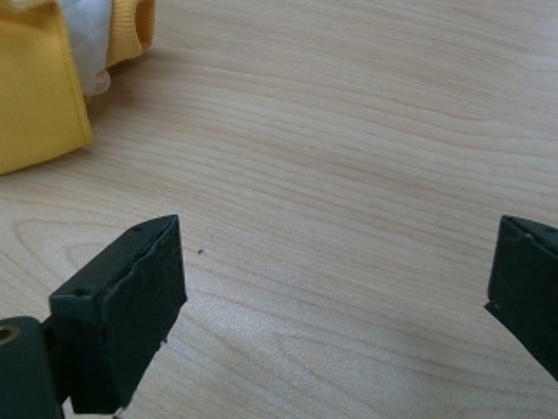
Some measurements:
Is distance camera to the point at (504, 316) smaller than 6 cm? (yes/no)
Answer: no
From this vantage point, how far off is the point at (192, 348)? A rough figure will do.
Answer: approx. 13 cm
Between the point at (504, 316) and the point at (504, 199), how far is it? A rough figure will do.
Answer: approx. 8 cm
